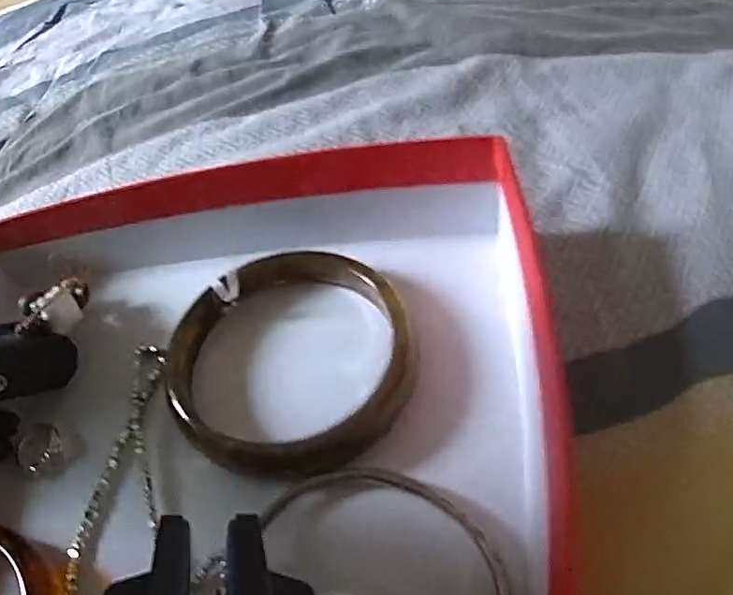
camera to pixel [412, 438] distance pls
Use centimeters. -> 14.6 cm
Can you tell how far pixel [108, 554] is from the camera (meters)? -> 0.132 m
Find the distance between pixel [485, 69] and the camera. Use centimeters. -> 27.0 cm
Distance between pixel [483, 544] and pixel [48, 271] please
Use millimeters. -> 188 mm
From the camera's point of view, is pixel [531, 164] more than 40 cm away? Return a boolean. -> false
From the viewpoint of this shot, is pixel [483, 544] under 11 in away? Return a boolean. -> true
